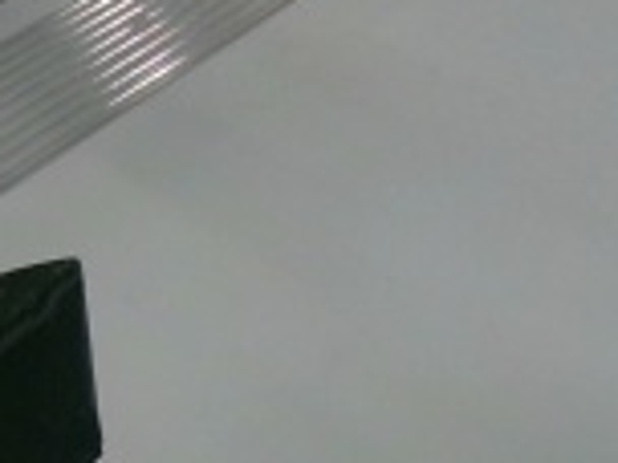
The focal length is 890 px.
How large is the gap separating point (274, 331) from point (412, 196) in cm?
7.4

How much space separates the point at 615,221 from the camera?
11.84 inches

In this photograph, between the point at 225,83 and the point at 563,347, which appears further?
the point at 225,83

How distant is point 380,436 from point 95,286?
0.121 meters

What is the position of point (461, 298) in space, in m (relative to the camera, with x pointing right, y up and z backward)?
(0.051, -0.022, -0.290)

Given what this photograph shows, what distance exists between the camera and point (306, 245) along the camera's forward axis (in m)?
0.318

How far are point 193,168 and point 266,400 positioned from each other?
0.115m

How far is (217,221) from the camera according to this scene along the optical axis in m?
0.334

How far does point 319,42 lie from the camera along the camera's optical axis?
0.400m

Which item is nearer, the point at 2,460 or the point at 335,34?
the point at 2,460

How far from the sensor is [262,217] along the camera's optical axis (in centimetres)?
33.1

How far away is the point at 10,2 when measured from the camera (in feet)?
1.078

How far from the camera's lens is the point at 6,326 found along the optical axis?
0.255ft

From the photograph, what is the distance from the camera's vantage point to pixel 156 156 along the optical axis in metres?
0.365

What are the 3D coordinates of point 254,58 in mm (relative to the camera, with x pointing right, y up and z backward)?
(-23, 77, -400)

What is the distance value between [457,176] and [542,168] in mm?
32

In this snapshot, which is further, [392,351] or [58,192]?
[58,192]

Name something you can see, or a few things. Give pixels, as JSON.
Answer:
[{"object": "tray", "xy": [50, 22]}]
